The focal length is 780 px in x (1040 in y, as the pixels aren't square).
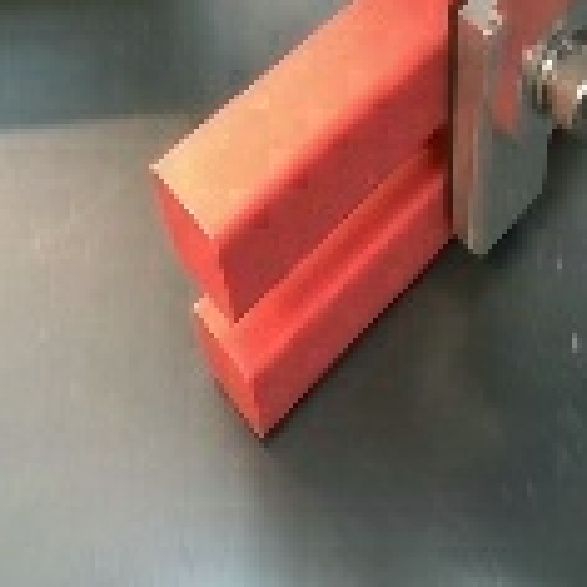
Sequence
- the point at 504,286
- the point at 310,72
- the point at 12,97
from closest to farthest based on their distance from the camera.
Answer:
the point at 310,72
the point at 504,286
the point at 12,97

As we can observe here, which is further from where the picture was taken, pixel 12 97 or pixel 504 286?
pixel 12 97

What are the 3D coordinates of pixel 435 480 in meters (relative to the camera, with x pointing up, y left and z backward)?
(-0.024, -0.024, -0.130)

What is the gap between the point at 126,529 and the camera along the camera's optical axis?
13.1cm

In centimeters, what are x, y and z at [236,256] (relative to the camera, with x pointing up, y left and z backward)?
(0.4, 0.8, -11.2)

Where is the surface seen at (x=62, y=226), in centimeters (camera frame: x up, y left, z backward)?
(1.0, 4.3, -15.7)

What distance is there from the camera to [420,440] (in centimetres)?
13.3

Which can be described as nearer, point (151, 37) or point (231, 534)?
point (231, 534)

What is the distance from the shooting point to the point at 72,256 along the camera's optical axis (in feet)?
0.50

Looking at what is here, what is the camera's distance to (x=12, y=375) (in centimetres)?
14.4

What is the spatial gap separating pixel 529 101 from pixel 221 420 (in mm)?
66

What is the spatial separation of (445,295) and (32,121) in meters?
0.09

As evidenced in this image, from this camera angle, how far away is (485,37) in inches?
4.57

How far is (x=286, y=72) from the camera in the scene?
121 mm

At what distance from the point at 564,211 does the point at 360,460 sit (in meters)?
0.06

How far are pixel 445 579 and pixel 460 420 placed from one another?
2.2cm

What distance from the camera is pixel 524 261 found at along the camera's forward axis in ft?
0.48

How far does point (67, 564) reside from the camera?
130mm

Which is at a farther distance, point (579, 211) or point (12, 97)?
point (12, 97)

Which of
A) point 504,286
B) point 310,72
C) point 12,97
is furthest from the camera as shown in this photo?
point 12,97

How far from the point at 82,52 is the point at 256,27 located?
0.04m

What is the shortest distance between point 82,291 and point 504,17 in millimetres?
85

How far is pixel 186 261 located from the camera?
0.402 ft
